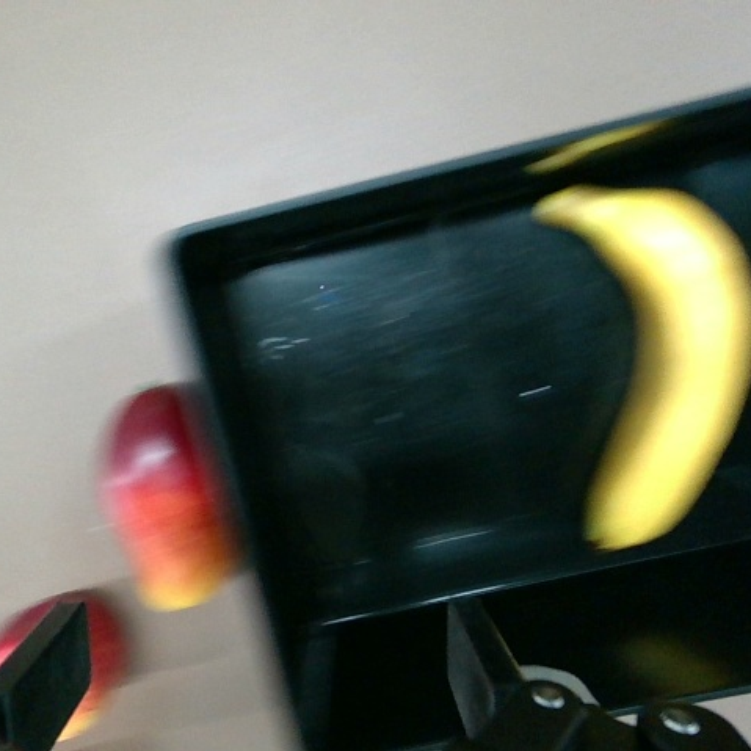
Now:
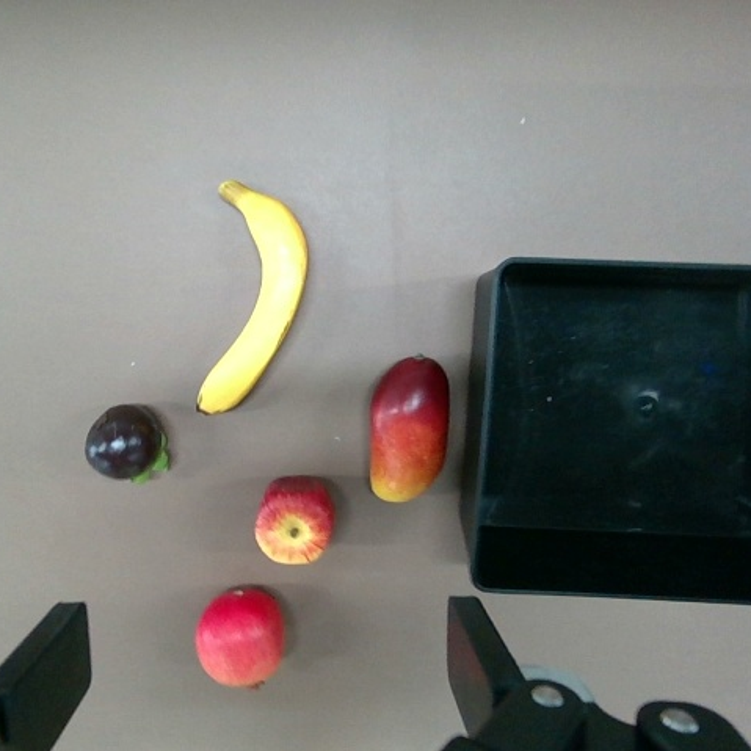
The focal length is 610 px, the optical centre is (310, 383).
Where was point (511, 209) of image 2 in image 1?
[236, 129]
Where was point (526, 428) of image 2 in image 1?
[362, 444]
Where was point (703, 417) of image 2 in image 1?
[618, 360]
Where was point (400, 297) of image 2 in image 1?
[120, 303]
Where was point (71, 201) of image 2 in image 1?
out of view
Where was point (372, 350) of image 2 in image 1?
[107, 390]
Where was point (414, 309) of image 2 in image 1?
[145, 316]
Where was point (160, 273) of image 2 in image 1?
out of view
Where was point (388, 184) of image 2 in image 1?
[46, 144]
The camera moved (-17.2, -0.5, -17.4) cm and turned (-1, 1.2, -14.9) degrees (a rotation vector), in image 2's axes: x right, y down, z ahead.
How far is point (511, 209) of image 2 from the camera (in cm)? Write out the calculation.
Match in image 1: (236, 129)
Lens distortion: small
Corrected for the turn = (236, 129) rotated by (1, -1.2, 14.9) degrees = (292, 104)
Shift in x = 292 - 511 = -219 px
Pixels from centre = 292 - 310 = -18 px
Depth = (focal length × move right - pixels from centre × move ahead) / shift = (610 × (-17.2) - (-18) × (-17.4)) / (-219) = (-10492 - 313.2) / (-219) = -10805.2 / (-219) = 49.3 cm
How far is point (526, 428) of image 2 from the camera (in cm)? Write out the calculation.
Match in image 1: (362, 444)
Lens distortion: small
Corrected for the turn = (362, 444) rotated by (1, -1.2, 14.9) degrees = (333, 443)
Shift in x = 333 - 526 = -193 px
Pixels from centre = 333 - 310 = 23 px
Depth = (focal length × move right - pixels from centre × move ahead) / shift = (610 × (-17.2) - 23 × (-17.4)) / (-193) = (-10492 - (-400.2)) / (-193) = -10091.8 / (-193) = 52.3 cm
